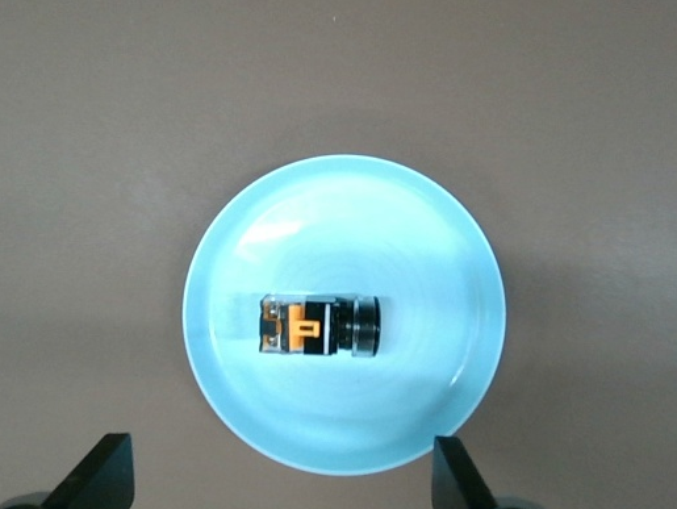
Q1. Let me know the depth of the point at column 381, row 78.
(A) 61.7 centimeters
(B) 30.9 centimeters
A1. B

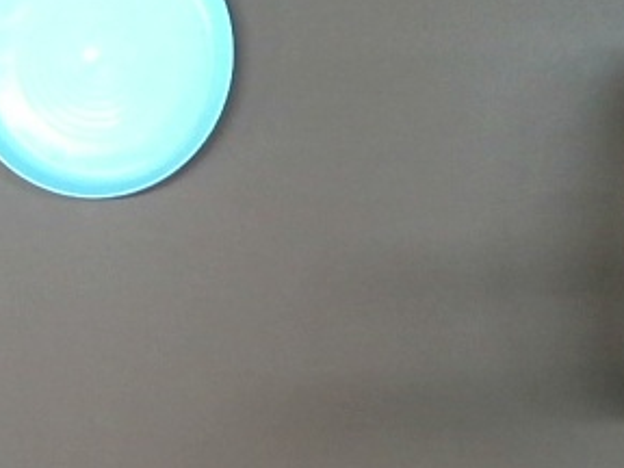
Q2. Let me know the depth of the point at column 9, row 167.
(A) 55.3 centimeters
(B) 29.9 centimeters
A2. A

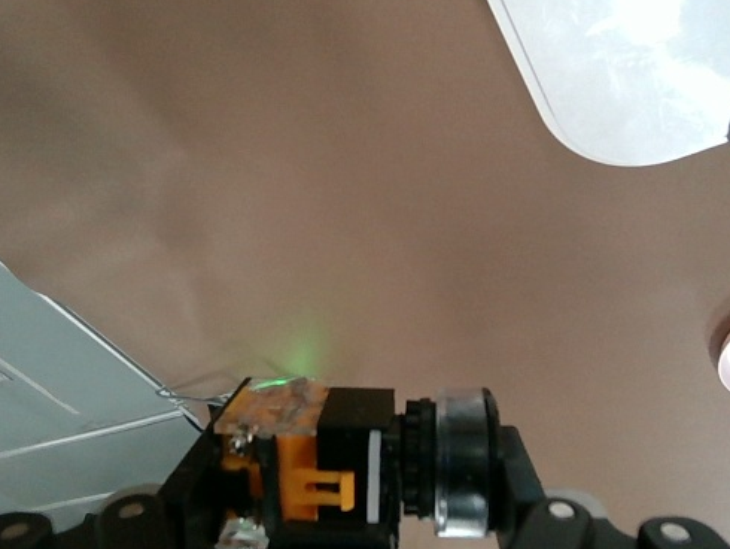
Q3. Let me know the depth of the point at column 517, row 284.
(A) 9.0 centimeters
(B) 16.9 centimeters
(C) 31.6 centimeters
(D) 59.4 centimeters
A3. D

